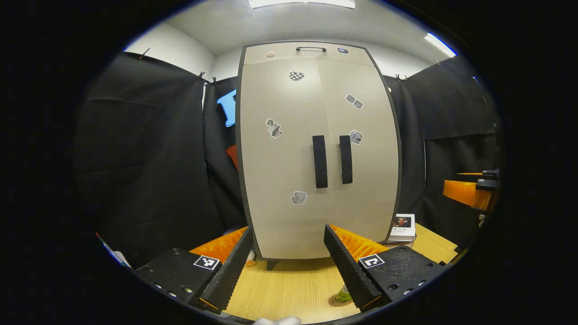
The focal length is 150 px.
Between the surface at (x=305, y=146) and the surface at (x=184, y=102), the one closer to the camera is the surface at (x=305, y=146).
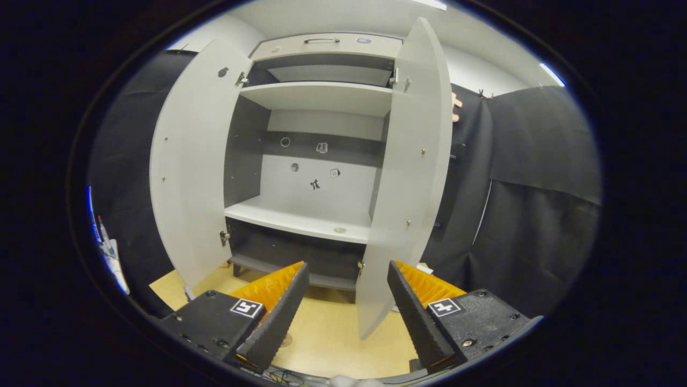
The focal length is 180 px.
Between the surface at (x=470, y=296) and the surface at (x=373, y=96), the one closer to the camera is the surface at (x=470, y=296).
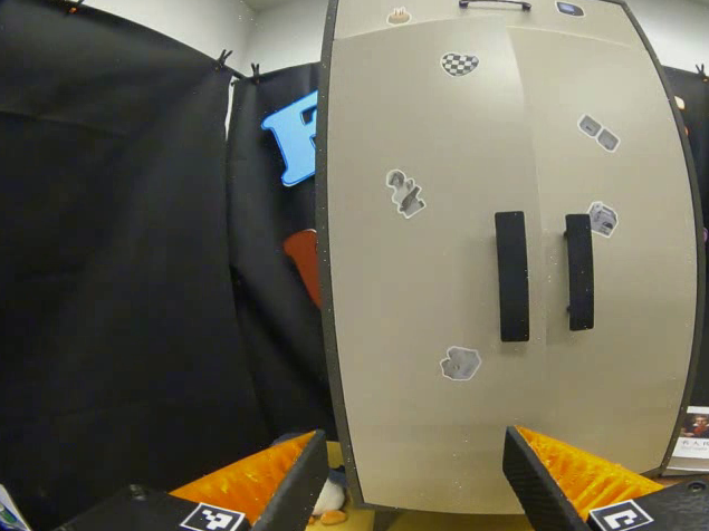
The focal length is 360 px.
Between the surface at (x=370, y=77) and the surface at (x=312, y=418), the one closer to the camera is the surface at (x=370, y=77).
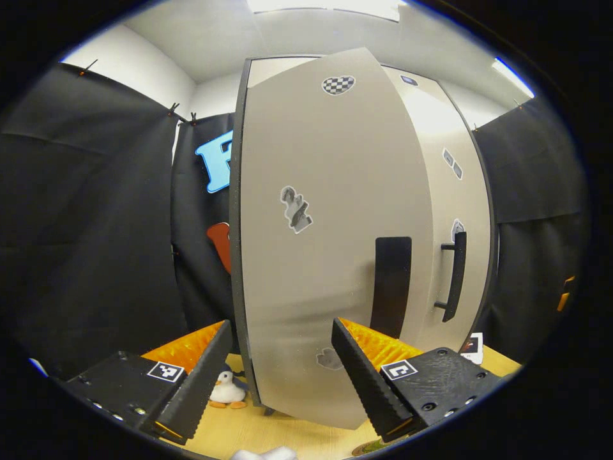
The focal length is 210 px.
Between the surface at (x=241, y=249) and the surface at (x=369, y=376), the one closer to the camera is the surface at (x=369, y=376).
